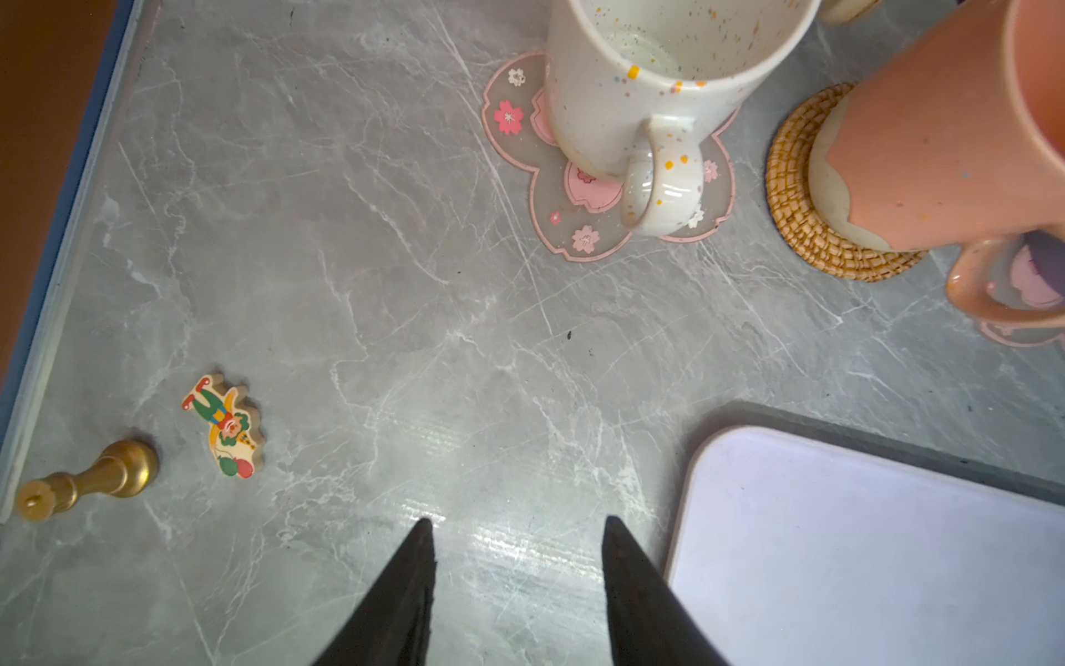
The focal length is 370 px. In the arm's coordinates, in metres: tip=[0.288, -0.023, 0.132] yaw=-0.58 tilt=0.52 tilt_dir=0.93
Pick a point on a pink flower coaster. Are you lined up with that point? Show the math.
Pink flower coaster: pixel (582, 232)
Spot straight below the gripper: (514, 433)
Error right in the picture ≈ 0.040 m
Error up in the picture ≈ 0.107 m
Picture right, in the arm's axes = (cos(yaw), sin(yaw)) = (cos(-0.58), sin(-0.58)) = (0.836, -0.548)
Picture up, in the arm's axes = (-sin(yaw), cos(yaw)) = (0.548, 0.836)
Move = error right · picture right + error up · picture up = 0.040 · (0.836, -0.548) + 0.107 · (0.548, 0.836) = (0.092, 0.068) m
New position = tip + move = (0.288, -0.023) + (0.092, 0.068) = (0.380, 0.045) m
Distance to move = √(0.092² + 0.068²) = 0.114 m
Lined up (within 0.02 m)? 0.114 ≥ 0.02, so no
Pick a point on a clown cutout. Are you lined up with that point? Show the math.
Clown cutout: pixel (234, 440)
Spot straight below the gripper: (514, 433)
Error right in the picture ≈ -0.153 m
Error up in the picture ≈ -0.001 m
Picture right, in the arm's axes = (cos(yaw), sin(yaw)) = (cos(-0.58), sin(-0.58)) = (0.836, -0.548)
Picture up, in the arm's axes = (-sin(yaw), cos(yaw)) = (0.548, 0.836)
Move = error right · picture right + error up · picture up = -0.153 · (0.836, -0.548) + (-0.001) · (0.548, 0.836) = (-0.128, 0.083) m
New position = tip + move = (0.288, -0.023) + (-0.128, 0.083) = (0.160, 0.060) m
Distance to move = √((-0.128)² + 0.083²) = 0.153 m
Lined up (within 0.02 m)? 0.153 ≥ 0.02, so no
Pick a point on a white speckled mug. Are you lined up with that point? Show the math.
White speckled mug: pixel (660, 95)
Spot straight below the gripper: (514, 433)
Error right in the picture ≈ 0.048 m
Error up in the picture ≈ 0.124 m
Picture right, in the arm's axes = (cos(yaw), sin(yaw)) = (cos(-0.58), sin(-0.58)) = (0.836, -0.548)
Picture up, in the arm's axes = (-sin(yaw), cos(yaw)) = (0.548, 0.836)
Move = error right · picture right + error up · picture up = 0.048 · (0.836, -0.548) + 0.124 · (0.548, 0.836) = (0.108, 0.077) m
New position = tip + move = (0.288, -0.023) + (0.108, 0.077) = (0.396, 0.054) m
Distance to move = √(0.108² + 0.077²) = 0.133 m
Lined up (within 0.02 m)? 0.133 ≥ 0.02, so no
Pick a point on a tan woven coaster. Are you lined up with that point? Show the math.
Tan woven coaster: pixel (830, 253)
Spot straight below the gripper: (514, 433)
Error right in the picture ≈ 0.181 m
Error up in the picture ≈ 0.096 m
Picture right, in the arm's axes = (cos(yaw), sin(yaw)) = (cos(-0.58), sin(-0.58)) = (0.836, -0.548)
Picture up, in the arm's axes = (-sin(yaw), cos(yaw)) = (0.548, 0.836)
Move = error right · picture right + error up · picture up = 0.181 · (0.836, -0.548) + 0.096 · (0.548, 0.836) = (0.204, -0.019) m
New position = tip + move = (0.288, -0.023) + (0.204, -0.019) = (0.492, -0.042) m
Distance to move = √(0.204² + (-0.019)²) = 0.205 m
Lined up (within 0.02 m)? 0.205 ≥ 0.02, so no
